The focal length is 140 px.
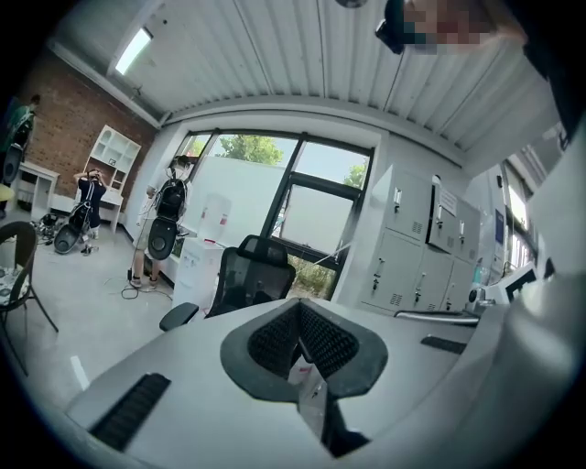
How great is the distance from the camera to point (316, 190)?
1618 mm

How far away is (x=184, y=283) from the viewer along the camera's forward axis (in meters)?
1.027

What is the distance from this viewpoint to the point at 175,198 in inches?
44.38

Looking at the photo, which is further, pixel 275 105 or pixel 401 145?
pixel 275 105

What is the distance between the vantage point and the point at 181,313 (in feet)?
1.368

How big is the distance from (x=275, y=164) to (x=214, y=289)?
1.687 meters

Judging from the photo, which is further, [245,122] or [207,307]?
[245,122]

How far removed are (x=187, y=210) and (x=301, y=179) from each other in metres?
1.861

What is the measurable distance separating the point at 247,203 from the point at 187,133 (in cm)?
252.2

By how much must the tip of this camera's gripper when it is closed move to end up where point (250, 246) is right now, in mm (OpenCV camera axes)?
(-301, 36, 777)

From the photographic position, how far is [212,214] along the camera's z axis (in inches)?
44.42

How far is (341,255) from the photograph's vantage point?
4.522ft

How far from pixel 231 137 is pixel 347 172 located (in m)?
2.000

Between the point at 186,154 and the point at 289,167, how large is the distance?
2.344 metres

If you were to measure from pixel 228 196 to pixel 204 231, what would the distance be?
0.813 m

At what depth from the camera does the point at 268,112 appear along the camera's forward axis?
4.890 ft

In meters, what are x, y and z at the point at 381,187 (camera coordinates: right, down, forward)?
(0.639, -0.342, 0.897)

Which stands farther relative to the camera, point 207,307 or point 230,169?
point 230,169

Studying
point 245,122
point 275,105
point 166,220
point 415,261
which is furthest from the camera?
point 245,122

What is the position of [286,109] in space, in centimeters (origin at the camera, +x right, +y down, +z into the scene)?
(-11.2, -160.4, 142.9)

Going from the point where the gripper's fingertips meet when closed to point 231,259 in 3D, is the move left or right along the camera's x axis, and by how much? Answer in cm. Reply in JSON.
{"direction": "left", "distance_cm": 42.3}

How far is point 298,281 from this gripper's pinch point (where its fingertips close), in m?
1.531

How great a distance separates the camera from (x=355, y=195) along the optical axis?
142.4 cm

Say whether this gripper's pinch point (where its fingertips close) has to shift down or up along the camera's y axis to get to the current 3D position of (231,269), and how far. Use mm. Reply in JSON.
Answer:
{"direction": "down", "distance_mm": 180}

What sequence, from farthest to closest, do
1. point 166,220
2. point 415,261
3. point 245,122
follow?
point 245,122
point 166,220
point 415,261

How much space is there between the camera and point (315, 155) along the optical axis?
5.441 feet

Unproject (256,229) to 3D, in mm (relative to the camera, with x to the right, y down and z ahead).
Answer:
(-449, -47, 1599)
